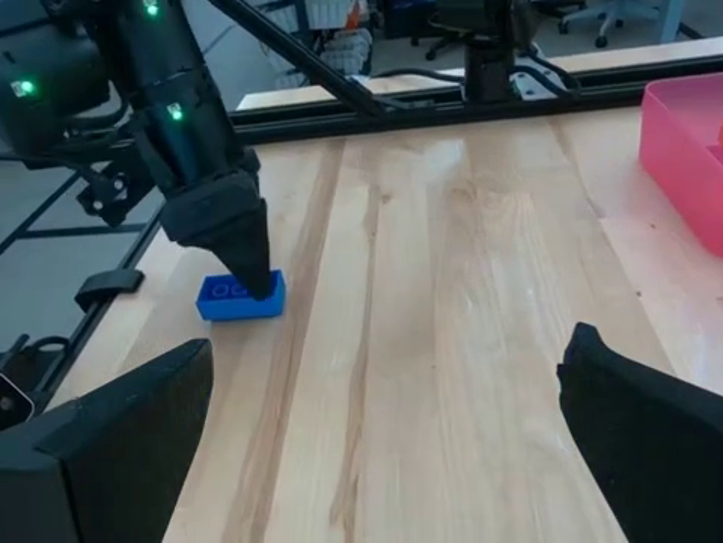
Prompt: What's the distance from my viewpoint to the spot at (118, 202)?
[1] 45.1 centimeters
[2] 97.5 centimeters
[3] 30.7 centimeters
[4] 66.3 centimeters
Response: 3

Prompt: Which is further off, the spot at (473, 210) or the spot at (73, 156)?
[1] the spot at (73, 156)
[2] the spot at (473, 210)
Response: 2

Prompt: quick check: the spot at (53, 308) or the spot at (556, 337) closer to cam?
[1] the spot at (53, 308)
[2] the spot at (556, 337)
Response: 2

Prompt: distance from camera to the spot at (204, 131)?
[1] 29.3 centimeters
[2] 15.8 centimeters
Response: 1

